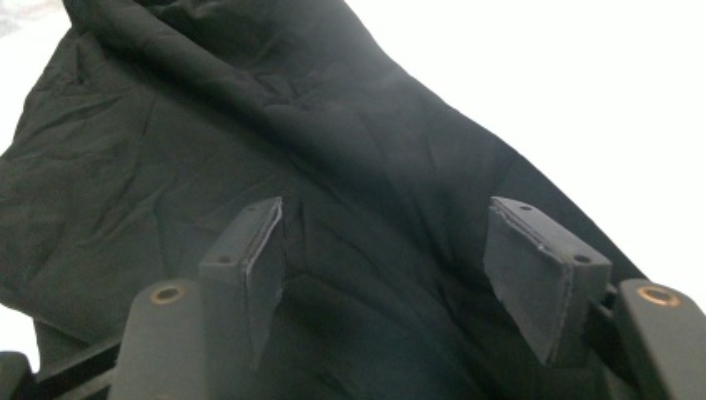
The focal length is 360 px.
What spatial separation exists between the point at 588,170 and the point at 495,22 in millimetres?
108

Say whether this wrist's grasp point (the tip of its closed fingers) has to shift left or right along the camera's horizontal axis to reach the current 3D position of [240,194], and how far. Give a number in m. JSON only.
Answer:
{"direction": "left", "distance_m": 0.060}

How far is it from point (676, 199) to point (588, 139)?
3.8 cm

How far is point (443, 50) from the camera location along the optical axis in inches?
7.77

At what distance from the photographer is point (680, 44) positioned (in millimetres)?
177

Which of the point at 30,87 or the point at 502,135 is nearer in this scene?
the point at 502,135

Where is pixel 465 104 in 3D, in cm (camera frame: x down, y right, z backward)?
(-4.7, 5.5, -17.4)

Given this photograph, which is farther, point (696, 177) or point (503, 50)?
point (503, 50)

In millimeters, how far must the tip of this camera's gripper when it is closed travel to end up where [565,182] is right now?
83

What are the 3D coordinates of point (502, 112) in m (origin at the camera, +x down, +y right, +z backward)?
(-0.041, 0.070, -0.168)

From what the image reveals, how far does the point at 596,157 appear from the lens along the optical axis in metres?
0.149

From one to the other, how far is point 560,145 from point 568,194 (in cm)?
2.8

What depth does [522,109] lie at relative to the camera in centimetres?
16.8

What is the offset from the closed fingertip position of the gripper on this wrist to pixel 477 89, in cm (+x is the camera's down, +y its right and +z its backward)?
(-6.4, 5.3, -6.6)

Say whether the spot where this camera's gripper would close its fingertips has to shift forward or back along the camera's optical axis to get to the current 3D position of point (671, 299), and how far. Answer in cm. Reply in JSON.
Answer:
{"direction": "back", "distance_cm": 5.1}

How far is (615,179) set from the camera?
14.3 cm

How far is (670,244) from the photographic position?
0.127m

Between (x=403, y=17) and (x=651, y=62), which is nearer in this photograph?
(x=651, y=62)

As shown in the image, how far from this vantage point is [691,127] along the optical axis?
0.495 feet

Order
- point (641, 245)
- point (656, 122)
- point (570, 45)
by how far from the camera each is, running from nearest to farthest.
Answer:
1. point (641, 245)
2. point (656, 122)
3. point (570, 45)

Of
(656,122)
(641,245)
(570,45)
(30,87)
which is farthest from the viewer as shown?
(30,87)

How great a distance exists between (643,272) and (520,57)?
119mm

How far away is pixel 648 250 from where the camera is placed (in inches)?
4.98

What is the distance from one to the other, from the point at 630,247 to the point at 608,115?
6.5 cm

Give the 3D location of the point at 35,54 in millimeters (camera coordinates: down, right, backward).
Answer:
(-104, -224, -255)

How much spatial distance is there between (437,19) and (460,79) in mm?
55

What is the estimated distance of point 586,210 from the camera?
0.135 m
